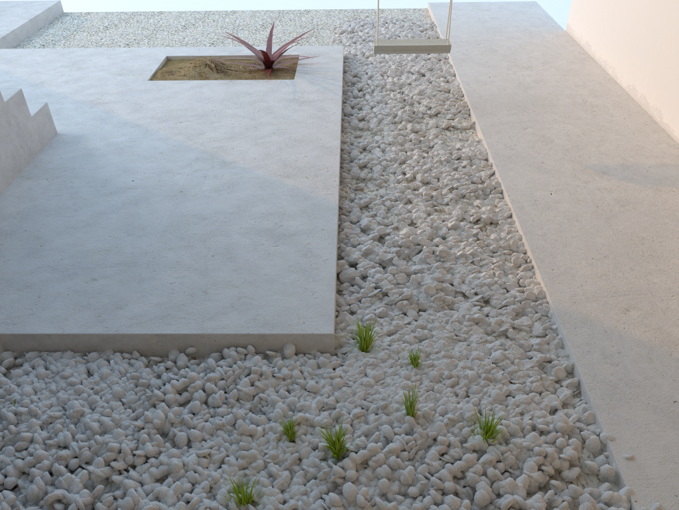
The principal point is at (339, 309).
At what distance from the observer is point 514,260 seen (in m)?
2.49

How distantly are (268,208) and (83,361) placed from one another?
1074 millimetres

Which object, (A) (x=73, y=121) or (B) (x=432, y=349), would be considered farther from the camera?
(A) (x=73, y=121)

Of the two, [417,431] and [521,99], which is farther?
[521,99]

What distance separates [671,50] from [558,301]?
83.9 inches

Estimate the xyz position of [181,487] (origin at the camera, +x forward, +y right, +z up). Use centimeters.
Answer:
(165, -45, -50)

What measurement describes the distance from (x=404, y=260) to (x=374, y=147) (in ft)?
3.72

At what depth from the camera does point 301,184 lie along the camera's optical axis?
288 cm

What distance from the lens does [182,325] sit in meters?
2.09

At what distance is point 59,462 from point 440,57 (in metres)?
4.13

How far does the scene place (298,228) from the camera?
2.57 metres

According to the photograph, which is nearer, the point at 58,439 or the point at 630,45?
the point at 58,439

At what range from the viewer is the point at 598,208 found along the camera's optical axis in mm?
2780

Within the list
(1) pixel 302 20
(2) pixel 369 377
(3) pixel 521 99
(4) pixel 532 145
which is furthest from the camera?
(1) pixel 302 20

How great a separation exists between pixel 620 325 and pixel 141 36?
4.92 m

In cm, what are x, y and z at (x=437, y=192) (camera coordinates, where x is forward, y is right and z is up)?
(300, 50, 60)

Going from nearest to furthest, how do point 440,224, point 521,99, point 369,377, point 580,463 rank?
point 580,463, point 369,377, point 440,224, point 521,99

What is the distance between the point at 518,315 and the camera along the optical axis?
2.28 meters

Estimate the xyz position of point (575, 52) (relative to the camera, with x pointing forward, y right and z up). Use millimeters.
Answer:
(4586, 1852, 2015)

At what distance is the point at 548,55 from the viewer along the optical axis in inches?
179

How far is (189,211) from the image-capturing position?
8.85 ft

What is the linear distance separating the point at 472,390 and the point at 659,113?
8.51ft

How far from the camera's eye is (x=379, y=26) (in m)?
5.35
